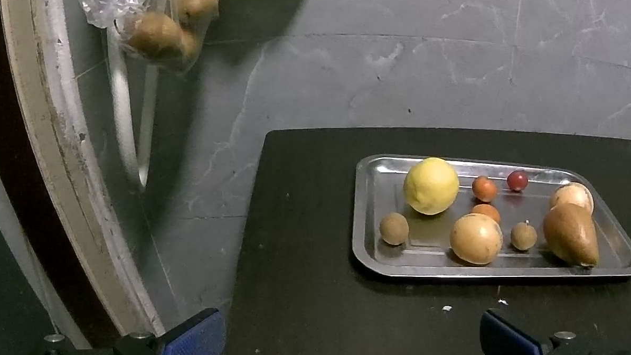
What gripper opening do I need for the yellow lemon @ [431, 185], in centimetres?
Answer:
around 5.2 centimetres
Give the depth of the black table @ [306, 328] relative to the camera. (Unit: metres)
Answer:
around 0.283 metres
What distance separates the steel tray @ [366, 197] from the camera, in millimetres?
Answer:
around 395 millimetres
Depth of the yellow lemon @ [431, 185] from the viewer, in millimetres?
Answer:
around 366 millimetres
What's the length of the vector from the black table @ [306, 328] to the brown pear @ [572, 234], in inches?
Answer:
around 9.5 inches
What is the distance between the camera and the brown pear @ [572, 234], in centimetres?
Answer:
around 31.7 centimetres
